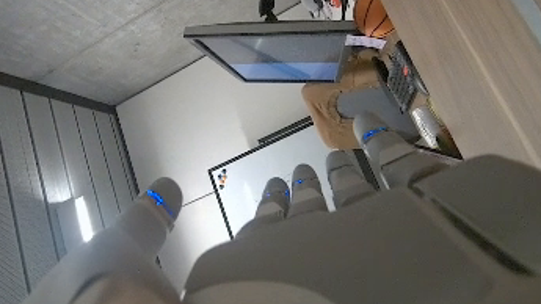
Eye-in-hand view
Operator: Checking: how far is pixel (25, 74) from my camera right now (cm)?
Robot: 177.8 cm
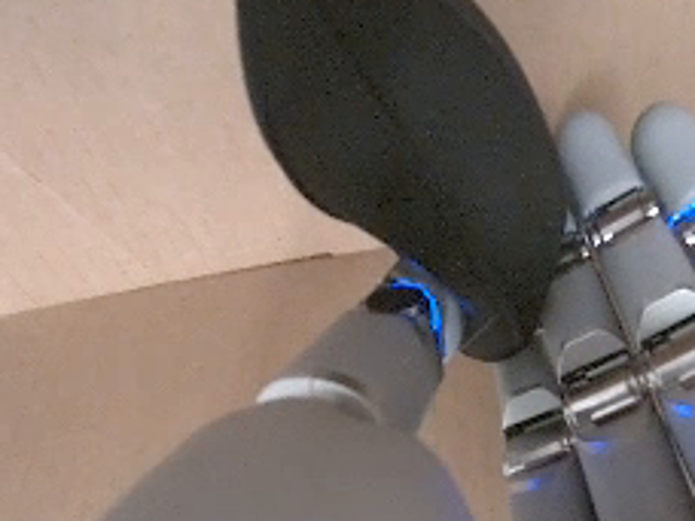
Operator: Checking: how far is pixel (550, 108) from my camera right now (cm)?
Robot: 20.8 cm
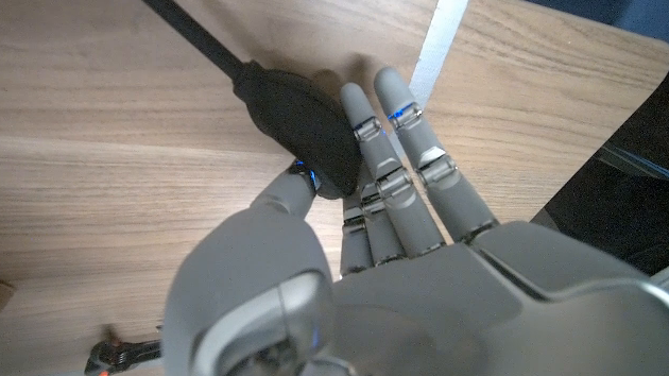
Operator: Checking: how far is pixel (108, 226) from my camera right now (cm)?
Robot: 18.8 cm
